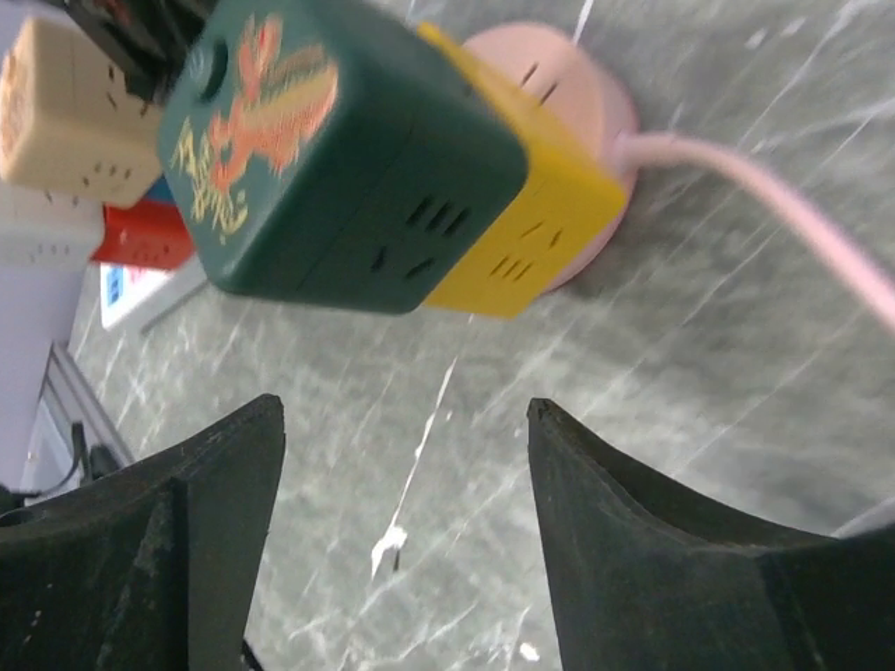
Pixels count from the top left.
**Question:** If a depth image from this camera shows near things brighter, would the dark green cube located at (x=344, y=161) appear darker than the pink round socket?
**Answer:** no

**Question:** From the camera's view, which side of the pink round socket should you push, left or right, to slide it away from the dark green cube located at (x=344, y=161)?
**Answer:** left

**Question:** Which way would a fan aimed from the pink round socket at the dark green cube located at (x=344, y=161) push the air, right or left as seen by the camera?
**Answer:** left

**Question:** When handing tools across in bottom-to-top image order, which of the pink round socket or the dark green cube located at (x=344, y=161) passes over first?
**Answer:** the dark green cube

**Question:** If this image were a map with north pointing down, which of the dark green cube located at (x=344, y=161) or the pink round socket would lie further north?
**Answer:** the dark green cube

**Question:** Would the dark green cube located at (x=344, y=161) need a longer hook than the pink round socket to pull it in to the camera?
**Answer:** no

